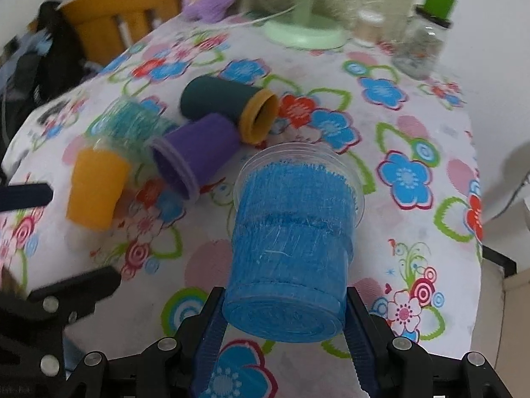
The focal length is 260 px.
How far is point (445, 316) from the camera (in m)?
0.224
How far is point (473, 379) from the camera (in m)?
0.053
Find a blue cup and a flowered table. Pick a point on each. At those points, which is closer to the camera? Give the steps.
Blue cup: at (290, 242), depth ≈ 10.2 cm
Flowered table: at (413, 174), depth ≈ 29.3 cm
Comparison: 10.2 < 29.3
Answer: blue cup
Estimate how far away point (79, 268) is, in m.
0.219
